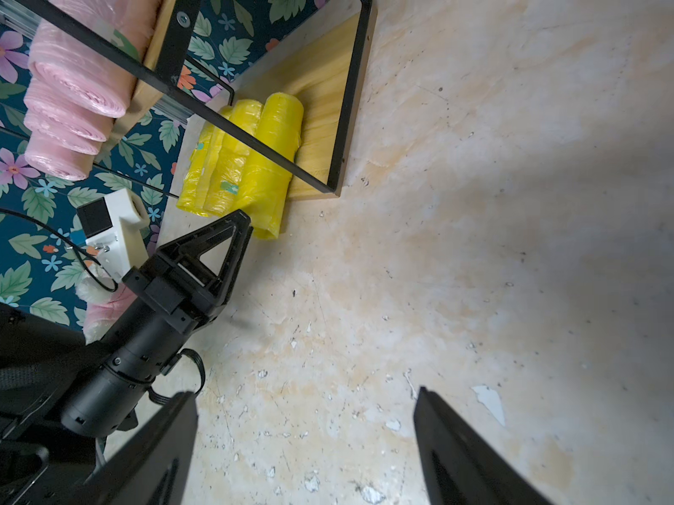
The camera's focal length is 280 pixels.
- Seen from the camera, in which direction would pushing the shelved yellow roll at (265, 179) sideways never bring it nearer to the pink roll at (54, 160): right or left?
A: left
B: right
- B
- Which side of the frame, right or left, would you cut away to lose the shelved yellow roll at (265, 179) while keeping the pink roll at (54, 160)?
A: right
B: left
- A
